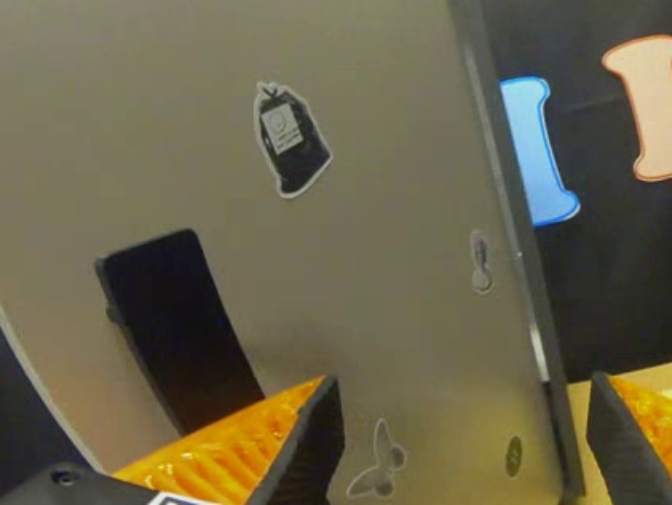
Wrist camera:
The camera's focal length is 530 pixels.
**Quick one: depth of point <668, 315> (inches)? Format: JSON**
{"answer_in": 30}

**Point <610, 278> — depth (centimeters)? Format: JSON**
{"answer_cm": 76}

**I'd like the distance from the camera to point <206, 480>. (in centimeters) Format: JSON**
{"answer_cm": 9}

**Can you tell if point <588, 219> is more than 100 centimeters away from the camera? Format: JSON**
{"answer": false}

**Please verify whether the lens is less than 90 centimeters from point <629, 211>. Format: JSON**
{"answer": true}

